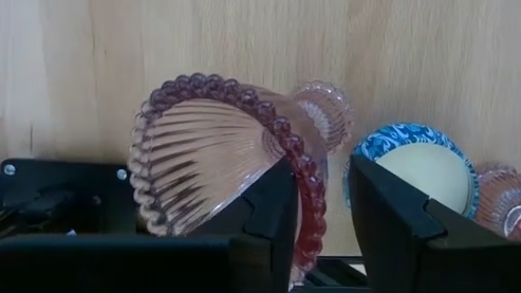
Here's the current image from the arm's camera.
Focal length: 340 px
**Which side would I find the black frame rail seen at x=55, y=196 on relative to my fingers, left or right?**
Left.

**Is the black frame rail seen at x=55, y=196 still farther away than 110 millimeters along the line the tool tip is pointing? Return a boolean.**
True

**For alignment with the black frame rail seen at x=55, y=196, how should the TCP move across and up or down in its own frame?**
Left: 224 millimeters, then down: 123 millimeters.

